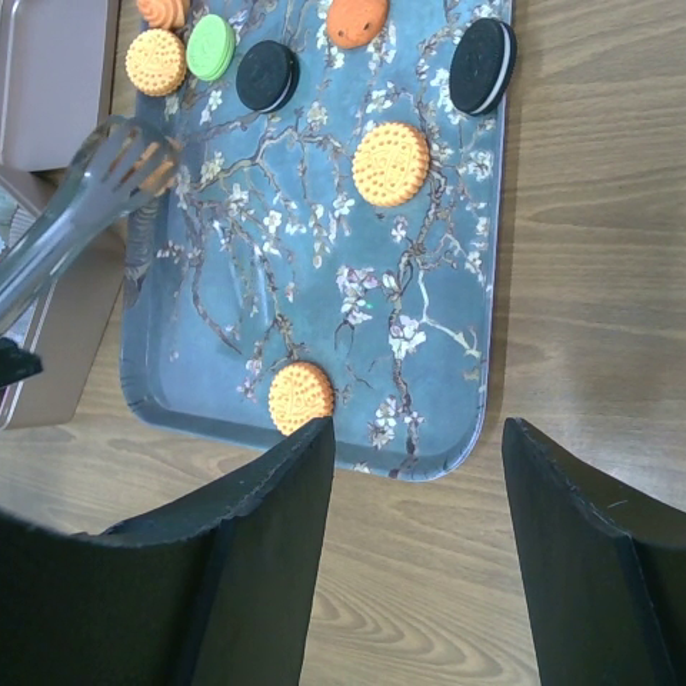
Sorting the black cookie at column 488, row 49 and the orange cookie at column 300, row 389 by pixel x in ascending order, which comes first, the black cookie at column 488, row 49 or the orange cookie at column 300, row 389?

the orange cookie

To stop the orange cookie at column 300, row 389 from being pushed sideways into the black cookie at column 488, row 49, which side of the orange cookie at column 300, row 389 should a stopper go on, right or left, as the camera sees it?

right

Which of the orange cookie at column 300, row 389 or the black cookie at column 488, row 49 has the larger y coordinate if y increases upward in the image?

the black cookie

